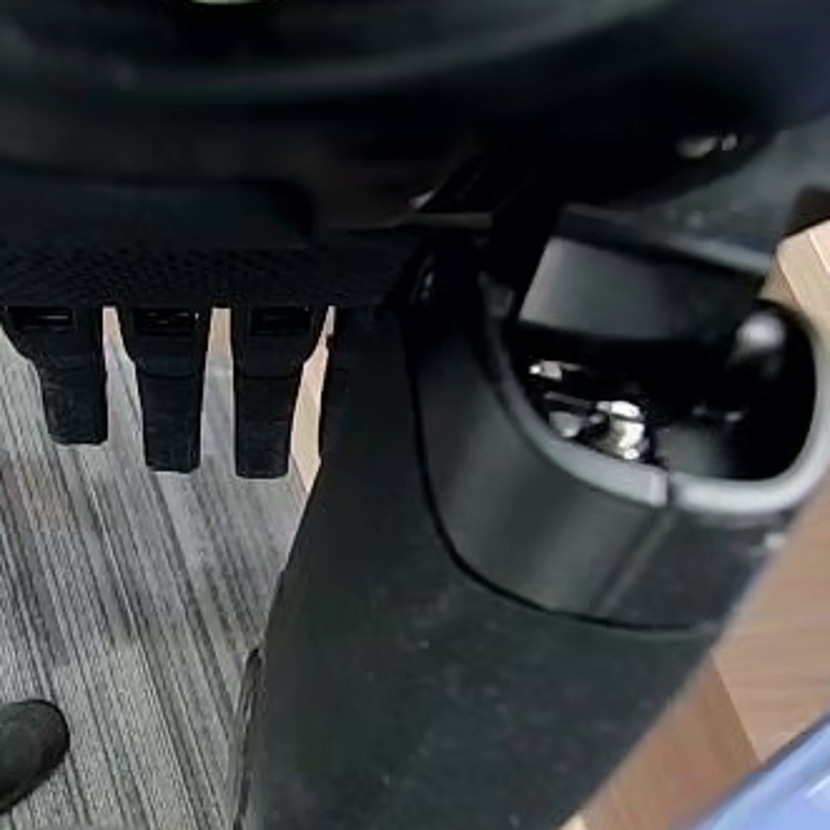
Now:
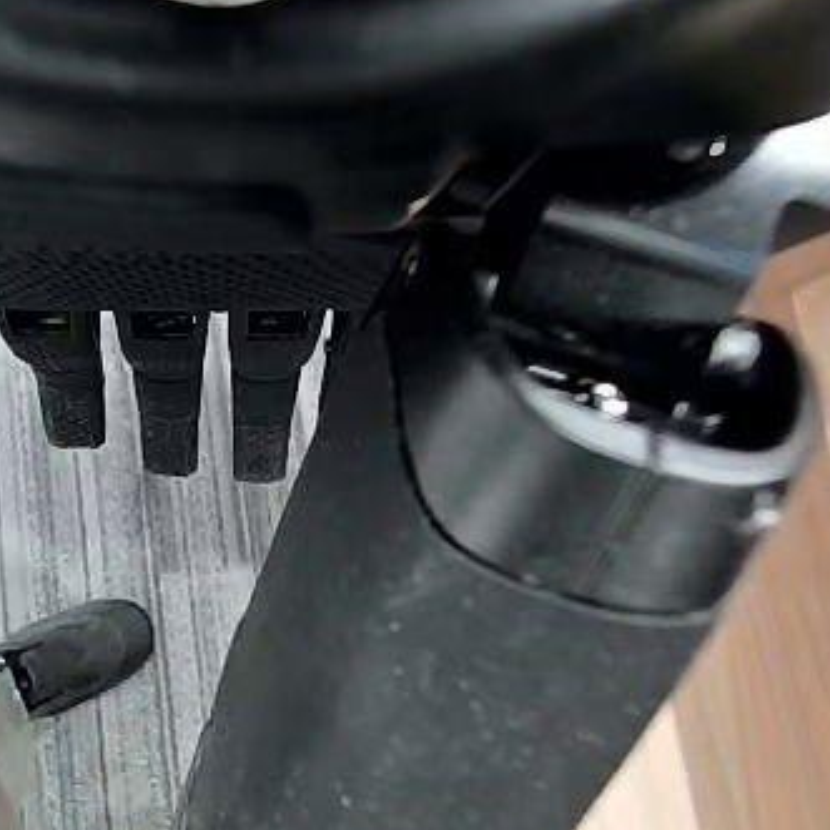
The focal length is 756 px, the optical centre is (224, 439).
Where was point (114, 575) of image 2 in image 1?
[4, 682]
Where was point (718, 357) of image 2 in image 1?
on the gripper
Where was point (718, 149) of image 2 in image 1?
on the gripper
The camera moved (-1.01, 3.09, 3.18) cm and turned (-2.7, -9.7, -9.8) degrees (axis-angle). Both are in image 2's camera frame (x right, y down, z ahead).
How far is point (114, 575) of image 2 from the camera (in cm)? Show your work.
Match in image 1: (4, 682)
Lens distortion: small
With the camera's turn undone = (4, 682) rotated by (2.7, 9.7, 9.8) degrees = (106, 607)
Parallax in y = 607 - 575 = 32 px
Pixels from centre = 607 - 439 = 168 px
Depth = (focal length · move down - pixels from centre · move ahead) / parallax = (756 · 3.09 - 168 · 3.18) / 32 = (2336.04 - 534.24) / 32 = 1801.8 / 32 = 56.3 cm
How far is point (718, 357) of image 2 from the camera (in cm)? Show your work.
Match in image 1: it moves with the camera, so can't triangulate
Depth ≈ 5.7 cm
